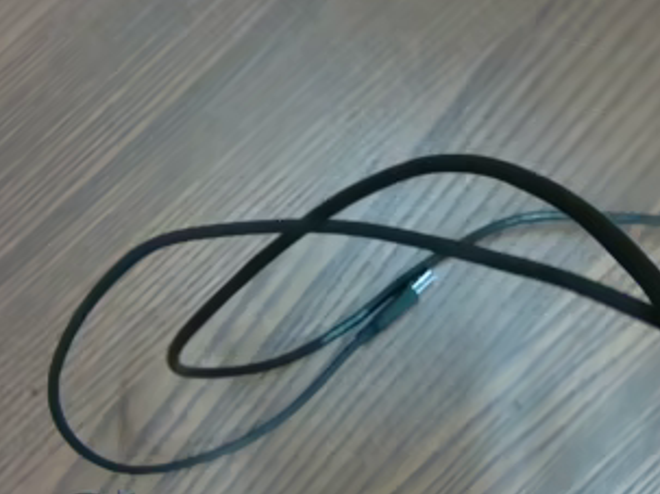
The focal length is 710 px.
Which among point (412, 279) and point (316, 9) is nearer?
point (412, 279)

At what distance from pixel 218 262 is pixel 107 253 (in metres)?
0.056

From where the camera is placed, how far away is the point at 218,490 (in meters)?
0.355

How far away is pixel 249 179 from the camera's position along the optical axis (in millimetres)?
383

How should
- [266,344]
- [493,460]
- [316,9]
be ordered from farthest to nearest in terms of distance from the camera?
[316,9], [266,344], [493,460]

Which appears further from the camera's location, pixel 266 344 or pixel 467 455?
pixel 266 344

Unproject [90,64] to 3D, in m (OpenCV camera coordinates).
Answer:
(-0.122, -0.095, 0.407)

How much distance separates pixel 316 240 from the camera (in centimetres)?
37.2

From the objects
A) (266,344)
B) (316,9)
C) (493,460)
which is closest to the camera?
(493,460)

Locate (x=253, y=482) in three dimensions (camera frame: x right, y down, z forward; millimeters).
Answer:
(-36, 115, 353)

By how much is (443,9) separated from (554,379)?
20.7 centimetres

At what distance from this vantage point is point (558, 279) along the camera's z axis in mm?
351

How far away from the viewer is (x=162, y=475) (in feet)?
1.181

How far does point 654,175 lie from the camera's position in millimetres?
354

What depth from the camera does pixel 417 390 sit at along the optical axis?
350 millimetres

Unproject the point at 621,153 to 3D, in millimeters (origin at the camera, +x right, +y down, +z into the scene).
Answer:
(154, -51, 359)

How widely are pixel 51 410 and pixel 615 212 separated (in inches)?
11.81

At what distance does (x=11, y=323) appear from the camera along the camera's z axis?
1.263ft

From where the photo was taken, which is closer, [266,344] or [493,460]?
[493,460]

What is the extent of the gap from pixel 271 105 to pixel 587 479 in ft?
0.828

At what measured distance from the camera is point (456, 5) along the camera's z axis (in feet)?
1.268

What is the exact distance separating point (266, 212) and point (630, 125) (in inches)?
7.77

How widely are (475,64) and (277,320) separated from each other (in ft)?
0.561
